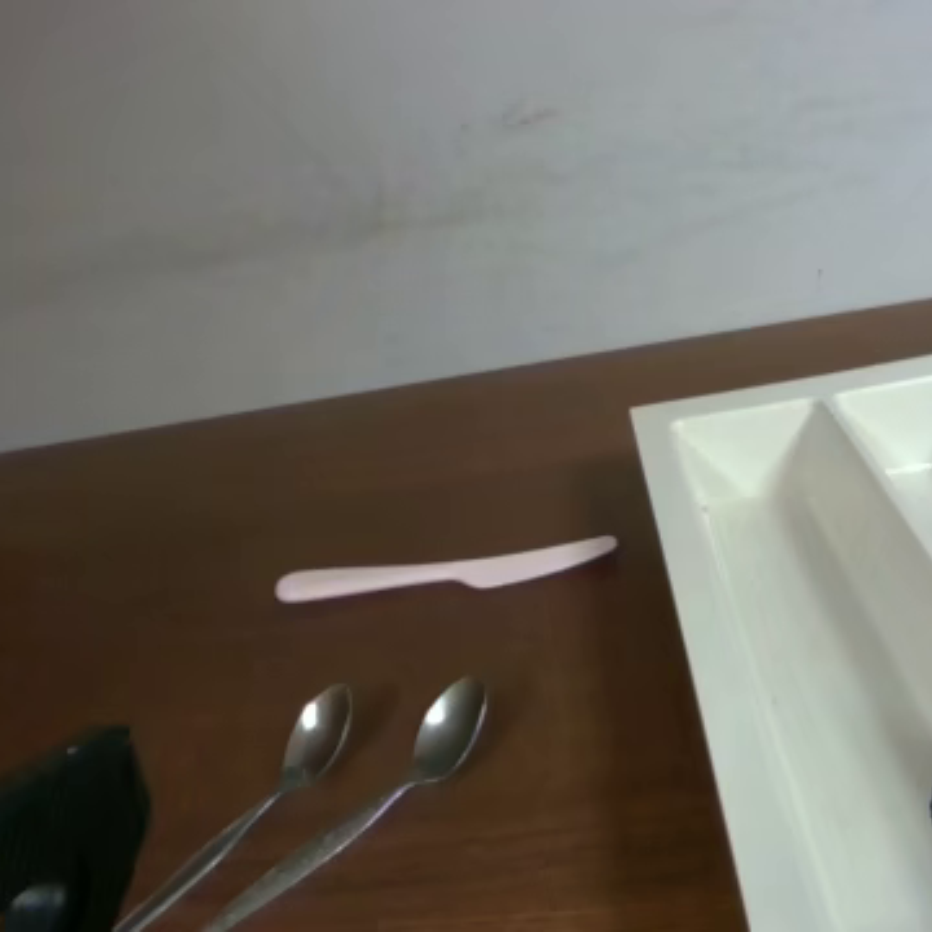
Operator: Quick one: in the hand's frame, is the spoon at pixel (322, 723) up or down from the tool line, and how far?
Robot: 16.6 cm down
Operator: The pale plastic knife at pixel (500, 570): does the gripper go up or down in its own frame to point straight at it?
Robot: down
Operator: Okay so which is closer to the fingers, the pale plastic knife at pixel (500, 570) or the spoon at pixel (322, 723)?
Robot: spoon
